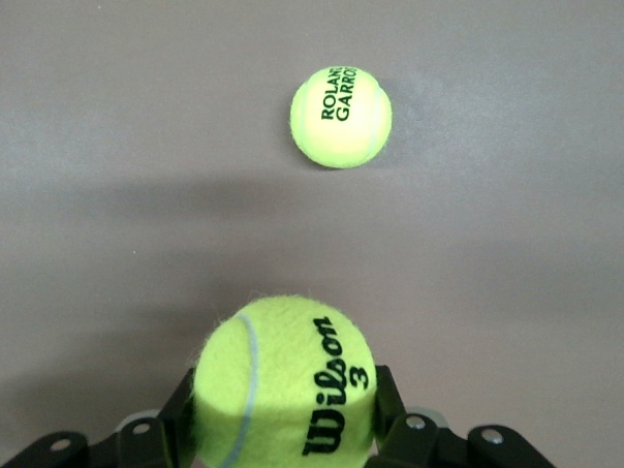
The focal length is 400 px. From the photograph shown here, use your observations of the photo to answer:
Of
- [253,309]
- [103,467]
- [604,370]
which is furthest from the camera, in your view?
[604,370]

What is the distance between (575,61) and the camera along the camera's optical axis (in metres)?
0.291

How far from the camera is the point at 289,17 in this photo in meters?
0.295

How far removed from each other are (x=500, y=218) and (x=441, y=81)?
0.116 m

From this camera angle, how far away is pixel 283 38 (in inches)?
11.71

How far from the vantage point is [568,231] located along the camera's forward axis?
31.4cm

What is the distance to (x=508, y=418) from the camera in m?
0.346

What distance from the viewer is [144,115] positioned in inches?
12.28

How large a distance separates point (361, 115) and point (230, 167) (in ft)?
0.390

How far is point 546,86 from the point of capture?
295mm

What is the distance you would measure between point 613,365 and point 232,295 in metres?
0.327

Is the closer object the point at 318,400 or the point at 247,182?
the point at 318,400

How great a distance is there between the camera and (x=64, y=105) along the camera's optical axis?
0.313 metres

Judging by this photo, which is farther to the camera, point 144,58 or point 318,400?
point 144,58

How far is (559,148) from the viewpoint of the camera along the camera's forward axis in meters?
0.303

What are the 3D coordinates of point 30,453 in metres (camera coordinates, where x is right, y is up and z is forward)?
(-0.072, -0.056, 0.101)

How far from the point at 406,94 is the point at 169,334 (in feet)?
0.907

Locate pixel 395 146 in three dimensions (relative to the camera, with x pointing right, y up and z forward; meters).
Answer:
(0.064, 0.068, 0.308)

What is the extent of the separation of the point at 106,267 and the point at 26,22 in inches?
7.70

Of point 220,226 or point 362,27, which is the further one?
point 220,226

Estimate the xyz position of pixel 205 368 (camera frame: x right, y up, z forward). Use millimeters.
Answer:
(-34, -43, 128)

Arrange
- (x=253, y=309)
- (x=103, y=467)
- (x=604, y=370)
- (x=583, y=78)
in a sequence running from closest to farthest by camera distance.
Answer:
1. (x=103, y=467)
2. (x=253, y=309)
3. (x=583, y=78)
4. (x=604, y=370)

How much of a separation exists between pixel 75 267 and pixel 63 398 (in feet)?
0.416
